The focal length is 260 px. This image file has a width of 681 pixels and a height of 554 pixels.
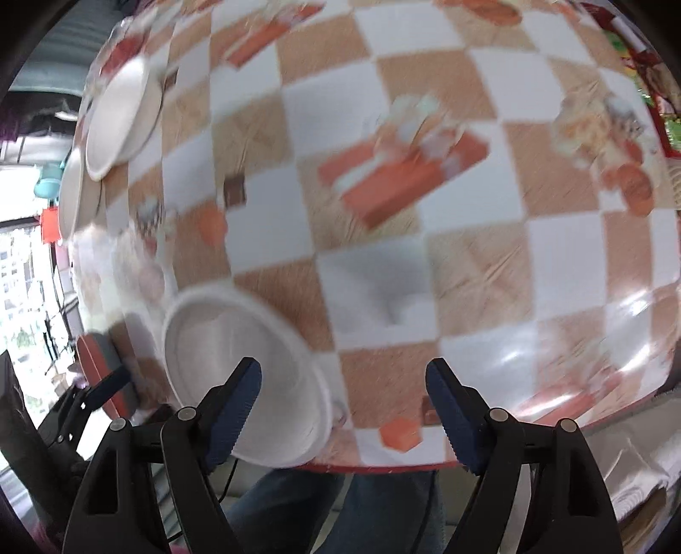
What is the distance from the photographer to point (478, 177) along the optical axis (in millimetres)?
148

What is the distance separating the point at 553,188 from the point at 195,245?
0.302 m

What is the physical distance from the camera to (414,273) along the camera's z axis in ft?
0.570

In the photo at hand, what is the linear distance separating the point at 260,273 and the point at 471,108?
0.671 ft

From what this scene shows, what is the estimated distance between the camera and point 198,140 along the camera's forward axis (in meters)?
0.196

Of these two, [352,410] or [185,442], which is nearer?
[185,442]

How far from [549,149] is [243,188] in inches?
9.55

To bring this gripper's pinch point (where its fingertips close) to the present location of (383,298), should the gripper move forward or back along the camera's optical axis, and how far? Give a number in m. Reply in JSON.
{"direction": "forward", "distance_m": 0.053}

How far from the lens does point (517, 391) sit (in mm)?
167

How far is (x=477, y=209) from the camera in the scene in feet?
0.503

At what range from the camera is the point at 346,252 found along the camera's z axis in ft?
0.600

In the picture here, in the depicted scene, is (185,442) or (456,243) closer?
(185,442)

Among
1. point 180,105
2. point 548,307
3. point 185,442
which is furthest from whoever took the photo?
point 180,105

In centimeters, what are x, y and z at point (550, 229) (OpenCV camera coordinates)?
(14.6, -4.4, 14.0)

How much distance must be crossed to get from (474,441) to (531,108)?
0.215m

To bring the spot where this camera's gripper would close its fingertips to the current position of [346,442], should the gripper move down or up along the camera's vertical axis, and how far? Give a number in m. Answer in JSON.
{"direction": "down", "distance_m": 0.104}

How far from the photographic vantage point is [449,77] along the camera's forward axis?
134 mm

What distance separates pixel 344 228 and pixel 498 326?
0.428 ft

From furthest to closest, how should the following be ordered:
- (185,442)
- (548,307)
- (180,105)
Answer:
(180,105)
(548,307)
(185,442)

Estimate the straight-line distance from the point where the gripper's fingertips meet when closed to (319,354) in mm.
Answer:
77

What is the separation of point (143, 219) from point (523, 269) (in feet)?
1.232

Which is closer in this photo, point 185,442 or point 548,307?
point 185,442

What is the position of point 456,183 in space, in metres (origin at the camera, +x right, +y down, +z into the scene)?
(0.075, -0.072, 0.154)

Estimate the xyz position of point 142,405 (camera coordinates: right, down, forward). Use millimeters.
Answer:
(-333, 187, 306)

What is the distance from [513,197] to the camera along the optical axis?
0.474 ft

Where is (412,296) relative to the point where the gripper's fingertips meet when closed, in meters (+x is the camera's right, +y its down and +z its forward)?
(0.046, -0.033, 0.048)

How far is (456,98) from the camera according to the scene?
0.137 m
